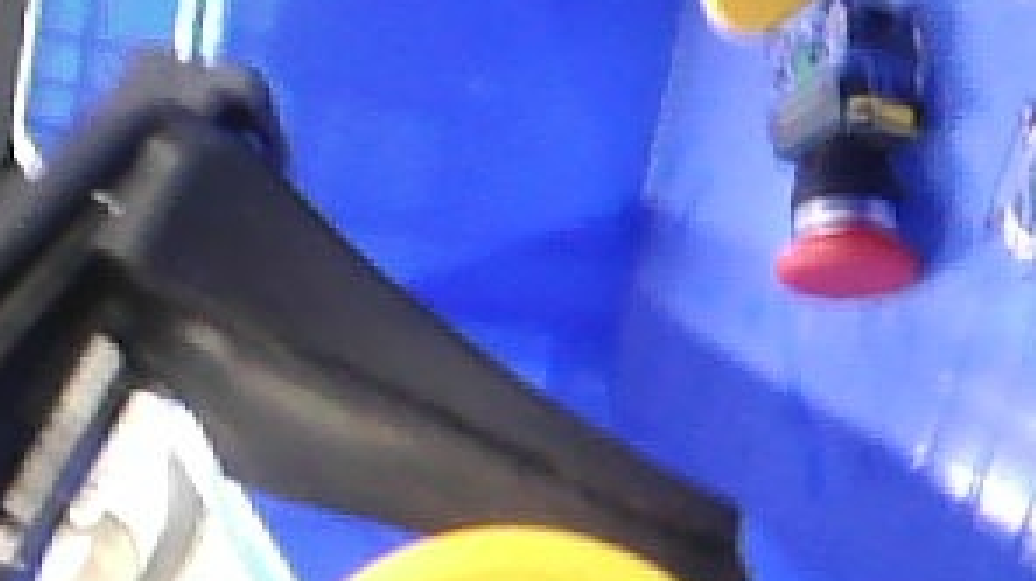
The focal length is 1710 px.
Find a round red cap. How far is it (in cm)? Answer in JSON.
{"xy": [859, 260], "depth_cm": 43.6}
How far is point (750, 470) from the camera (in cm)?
50.1
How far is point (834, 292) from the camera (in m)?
0.452
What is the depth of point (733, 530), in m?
0.176
